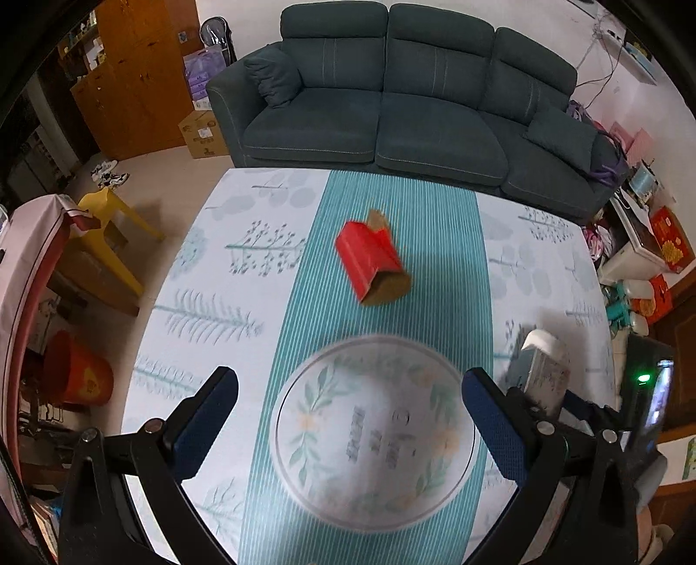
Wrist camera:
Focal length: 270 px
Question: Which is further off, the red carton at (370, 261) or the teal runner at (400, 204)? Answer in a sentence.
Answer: In terms of distance to the camera, between the red carton at (370, 261) and the teal runner at (400, 204) the larger belongs to the teal runner.

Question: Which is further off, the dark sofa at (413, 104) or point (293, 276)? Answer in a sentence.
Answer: In terms of distance to the camera, between the dark sofa at (413, 104) and point (293, 276) the larger belongs to the dark sofa at (413, 104).

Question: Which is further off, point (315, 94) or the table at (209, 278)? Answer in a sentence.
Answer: In terms of distance to the camera, between point (315, 94) and the table at (209, 278) the larger belongs to point (315, 94).

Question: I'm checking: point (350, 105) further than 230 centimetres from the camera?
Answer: no

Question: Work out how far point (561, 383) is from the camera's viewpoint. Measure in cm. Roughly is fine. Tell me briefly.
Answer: The z-distance from the camera to point (561, 383) is 19 centimetres.

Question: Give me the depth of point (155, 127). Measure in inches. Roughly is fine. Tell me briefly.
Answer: The z-distance from the camera to point (155, 127) is 54 inches.

